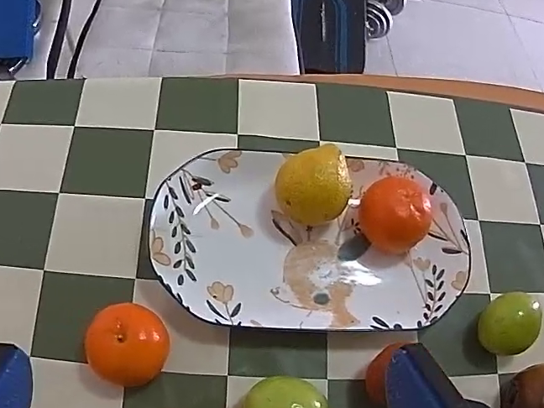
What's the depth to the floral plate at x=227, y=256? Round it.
The camera is 16 in from the floral plate at x=227, y=256.
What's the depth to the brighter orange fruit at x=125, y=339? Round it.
The camera is 14 in from the brighter orange fruit at x=125, y=339.
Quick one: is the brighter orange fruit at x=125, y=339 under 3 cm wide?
no
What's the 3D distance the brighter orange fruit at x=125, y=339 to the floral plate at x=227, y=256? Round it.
Looks like 5 in.
